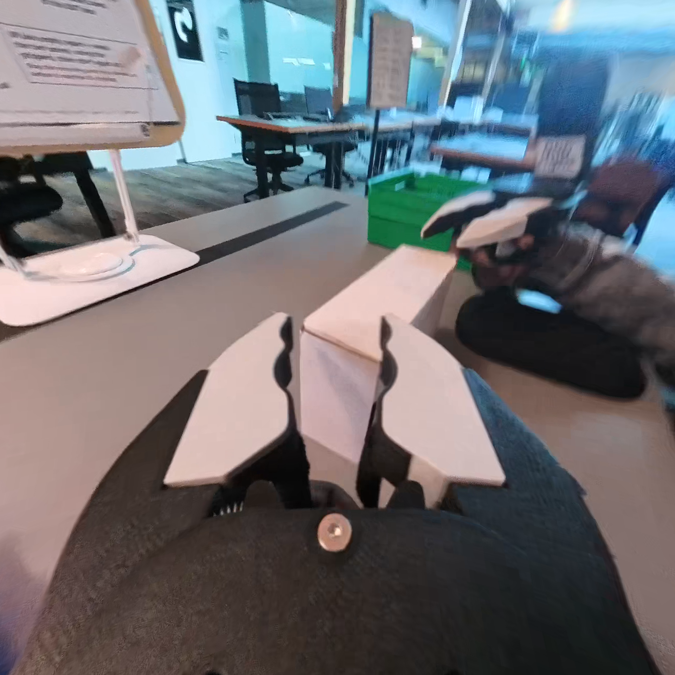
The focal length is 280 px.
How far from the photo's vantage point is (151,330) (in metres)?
0.304

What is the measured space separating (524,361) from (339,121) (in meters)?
2.939

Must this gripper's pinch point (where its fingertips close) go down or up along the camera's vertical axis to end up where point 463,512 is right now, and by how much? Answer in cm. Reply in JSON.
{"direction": "down", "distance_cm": 4.4}

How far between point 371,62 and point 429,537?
5.938 ft

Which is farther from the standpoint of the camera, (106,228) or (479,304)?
(106,228)

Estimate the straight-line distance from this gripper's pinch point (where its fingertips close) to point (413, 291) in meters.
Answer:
0.080

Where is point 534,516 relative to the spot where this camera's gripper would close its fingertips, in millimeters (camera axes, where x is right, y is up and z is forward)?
(39, -44, -89)

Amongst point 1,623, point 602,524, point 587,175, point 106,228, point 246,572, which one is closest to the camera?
point 246,572

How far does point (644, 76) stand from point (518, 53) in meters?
1.808

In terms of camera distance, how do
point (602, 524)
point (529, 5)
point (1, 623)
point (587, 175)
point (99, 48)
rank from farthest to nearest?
point (529, 5), point (99, 48), point (587, 175), point (602, 524), point (1, 623)

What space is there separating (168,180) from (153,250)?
13.240ft

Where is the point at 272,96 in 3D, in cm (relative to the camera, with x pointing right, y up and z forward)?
(-64.3, 239.0, 280.8)

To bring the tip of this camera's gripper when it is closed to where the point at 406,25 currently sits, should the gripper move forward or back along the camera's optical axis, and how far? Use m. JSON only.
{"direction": "forward", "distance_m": 1.165}

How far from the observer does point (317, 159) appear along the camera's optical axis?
4668 mm

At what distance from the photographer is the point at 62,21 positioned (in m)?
0.277

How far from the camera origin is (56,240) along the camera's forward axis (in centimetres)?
208.3

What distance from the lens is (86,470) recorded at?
0.190 metres

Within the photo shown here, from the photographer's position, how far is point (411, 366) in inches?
3.68

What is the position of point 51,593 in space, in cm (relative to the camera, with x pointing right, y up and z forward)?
(-4.6, -4.1, 4.6)

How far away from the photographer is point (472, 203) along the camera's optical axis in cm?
26.0

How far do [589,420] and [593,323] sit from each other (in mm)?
158

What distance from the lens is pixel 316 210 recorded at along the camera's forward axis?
2.225 ft

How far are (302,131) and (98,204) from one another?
144.6 centimetres

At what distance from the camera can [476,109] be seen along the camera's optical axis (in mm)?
4859

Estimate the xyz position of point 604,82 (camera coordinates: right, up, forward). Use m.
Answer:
(0.201, 0.192, 0.213)

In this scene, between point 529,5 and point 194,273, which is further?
point 529,5

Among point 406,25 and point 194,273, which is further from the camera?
point 406,25
